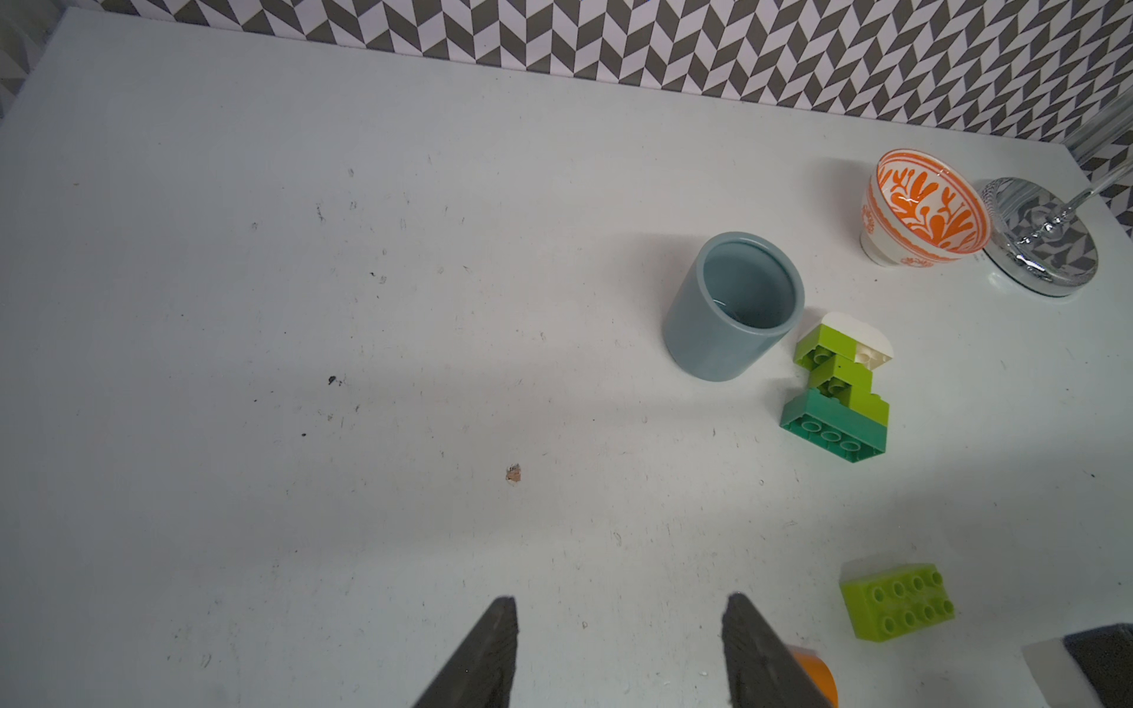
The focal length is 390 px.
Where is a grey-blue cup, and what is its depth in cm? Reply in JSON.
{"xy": [737, 305], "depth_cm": 31.0}
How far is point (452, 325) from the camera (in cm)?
28.6
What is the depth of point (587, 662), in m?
0.225
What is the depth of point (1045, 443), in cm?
35.2
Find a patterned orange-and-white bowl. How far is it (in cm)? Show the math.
Pixel: (926, 222)
Endpoints: (862, 207), (985, 209)
Apparent size = √((985 − 862)² + (209 − 207)²) = 123 px
Real size ≈ 11.3 cm
Distance from the camera = focal length × real size / apparent size = 390 × 11.3 / 123 = 35.8 cm
